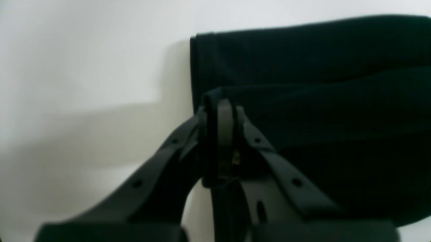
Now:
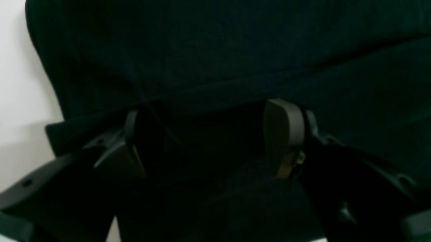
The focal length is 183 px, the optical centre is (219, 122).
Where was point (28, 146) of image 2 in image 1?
[145, 136]
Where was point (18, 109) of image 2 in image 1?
[146, 110]
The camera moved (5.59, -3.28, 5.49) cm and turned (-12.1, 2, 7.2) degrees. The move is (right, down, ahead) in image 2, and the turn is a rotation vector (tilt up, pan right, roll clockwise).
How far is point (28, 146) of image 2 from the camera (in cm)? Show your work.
Same point in image 1: (145, 136)
Lens distortion: small
With the camera's turn undone = (145, 136) rotated by (12.1, -2, -7.2) degrees = (137, 107)
Shift in x = 137 - 28 = 109 px
Pixels from centre = 137 - 219 = -82 px
Depth = (focal length * move right - pixels from centre * move ahead) / shift = (183 * 5.59 - (-82) * 5.49) / 109 = (1022.97 - (-450.18)) / 109 = 1473.15 / 109 = 13.5 cm
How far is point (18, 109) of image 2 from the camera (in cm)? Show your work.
Same point in image 1: (146, 110)
Lens distortion: too large to triangulate
Depth by eye ≈ 12.5 cm
